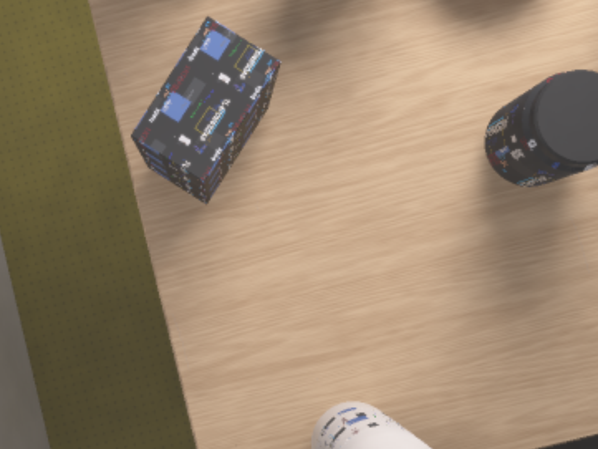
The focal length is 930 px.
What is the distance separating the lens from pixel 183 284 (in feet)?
2.719

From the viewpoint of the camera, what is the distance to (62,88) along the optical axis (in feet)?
5.453

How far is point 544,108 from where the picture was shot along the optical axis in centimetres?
73.5

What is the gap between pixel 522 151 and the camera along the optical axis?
30.34 inches
